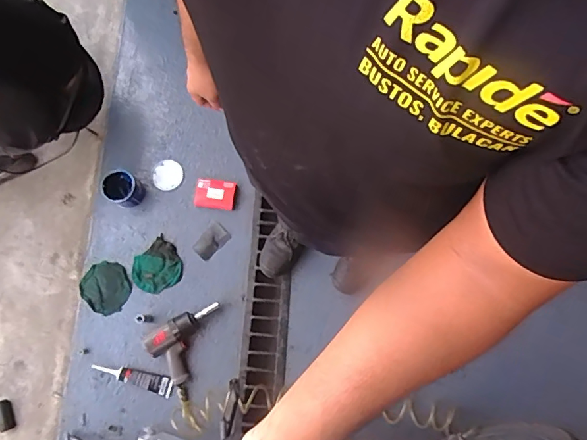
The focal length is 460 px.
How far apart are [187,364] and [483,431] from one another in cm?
84.1

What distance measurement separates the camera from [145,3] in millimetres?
1593

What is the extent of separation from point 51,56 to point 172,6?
51.9 centimetres

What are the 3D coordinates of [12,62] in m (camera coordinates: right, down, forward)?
(-0.716, -0.402, 1.173)

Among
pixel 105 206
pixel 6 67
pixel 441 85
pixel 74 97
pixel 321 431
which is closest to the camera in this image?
pixel 441 85

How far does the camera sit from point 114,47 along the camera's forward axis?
1593mm

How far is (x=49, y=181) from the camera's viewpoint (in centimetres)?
154.3

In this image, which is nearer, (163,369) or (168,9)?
(163,369)

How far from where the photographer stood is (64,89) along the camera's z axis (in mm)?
1308

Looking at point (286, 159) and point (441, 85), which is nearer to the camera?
point (441, 85)

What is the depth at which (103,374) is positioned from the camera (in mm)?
1389

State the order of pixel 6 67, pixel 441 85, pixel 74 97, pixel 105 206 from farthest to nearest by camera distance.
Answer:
pixel 105 206, pixel 74 97, pixel 6 67, pixel 441 85

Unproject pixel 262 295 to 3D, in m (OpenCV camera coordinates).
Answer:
(-0.096, 0.236, 1.432)

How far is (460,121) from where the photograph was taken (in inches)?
8.44

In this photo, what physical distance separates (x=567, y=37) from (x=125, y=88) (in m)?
1.605

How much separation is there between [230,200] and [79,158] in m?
0.518

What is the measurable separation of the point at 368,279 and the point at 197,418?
0.643 metres

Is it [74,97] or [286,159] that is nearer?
[286,159]

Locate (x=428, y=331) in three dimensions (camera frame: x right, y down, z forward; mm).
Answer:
(103, 85, 350)

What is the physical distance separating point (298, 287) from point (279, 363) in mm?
233

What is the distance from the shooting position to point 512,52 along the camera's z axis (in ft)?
0.579

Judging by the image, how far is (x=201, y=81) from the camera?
0.713 m

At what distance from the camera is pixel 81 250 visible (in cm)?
146.9
